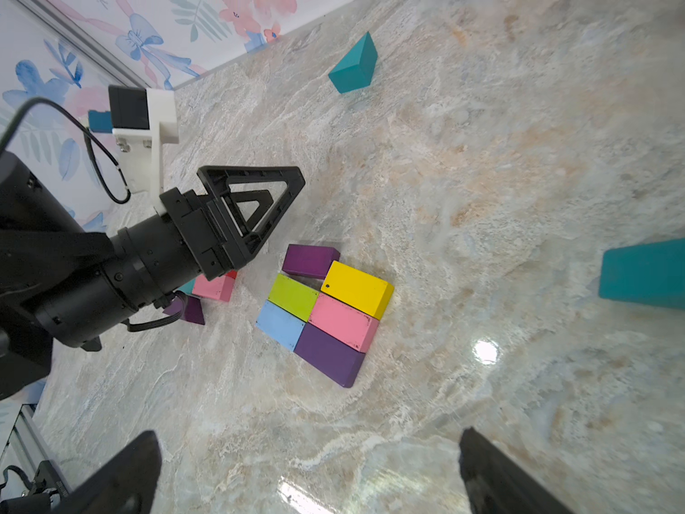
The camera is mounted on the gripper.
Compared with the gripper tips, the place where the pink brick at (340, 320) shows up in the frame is higher.
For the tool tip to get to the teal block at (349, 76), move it 1.5 in to the right, 4.7 in up and 13.5 in forward.
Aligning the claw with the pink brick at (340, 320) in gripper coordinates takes 0.8 in to the right and 2.7 in down.
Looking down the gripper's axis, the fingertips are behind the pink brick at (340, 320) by 6.4 in.
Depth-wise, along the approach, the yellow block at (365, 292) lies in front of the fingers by 6.6 in.
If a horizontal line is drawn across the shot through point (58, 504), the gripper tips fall above it.
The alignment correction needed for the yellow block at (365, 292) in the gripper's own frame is 1.7 in to the right and 1.7 in down.
